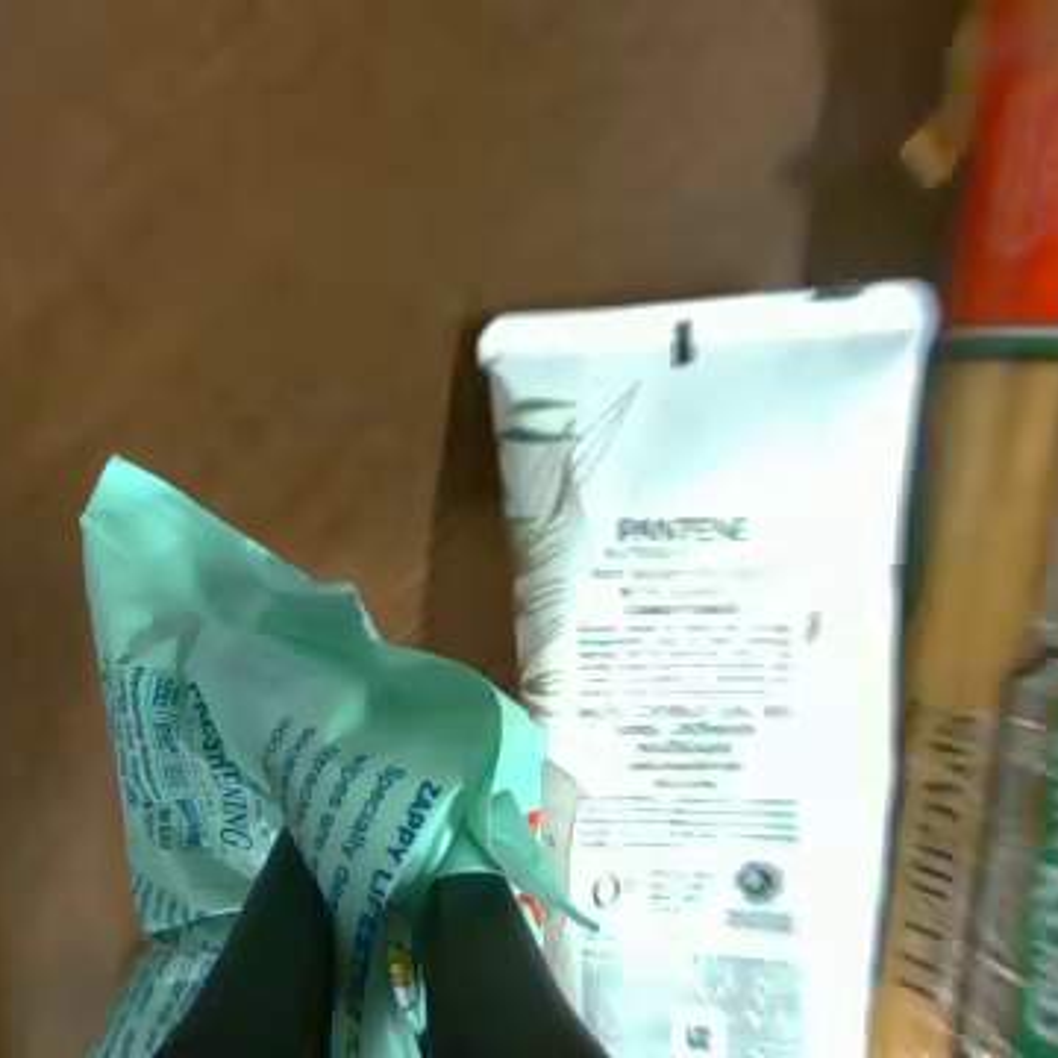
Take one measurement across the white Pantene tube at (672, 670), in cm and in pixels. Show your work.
Physical size ≈ 6.5 cm
Endpoints: (521, 670), (897, 670)
Size in pixels = 897 - 521 = 376 px
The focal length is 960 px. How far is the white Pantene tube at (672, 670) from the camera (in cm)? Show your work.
Depth = focal length × physical size / size in pixels = 960 × 6.5 / 376 = 16.6 cm
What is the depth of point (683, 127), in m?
0.18
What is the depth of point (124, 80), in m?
0.19
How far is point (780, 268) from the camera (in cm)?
18.6
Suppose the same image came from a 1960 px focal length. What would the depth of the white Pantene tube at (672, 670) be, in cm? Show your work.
Depth = focal length × physical size / size in pixels = 1960 × 6.5 / 376 = 33.9 cm
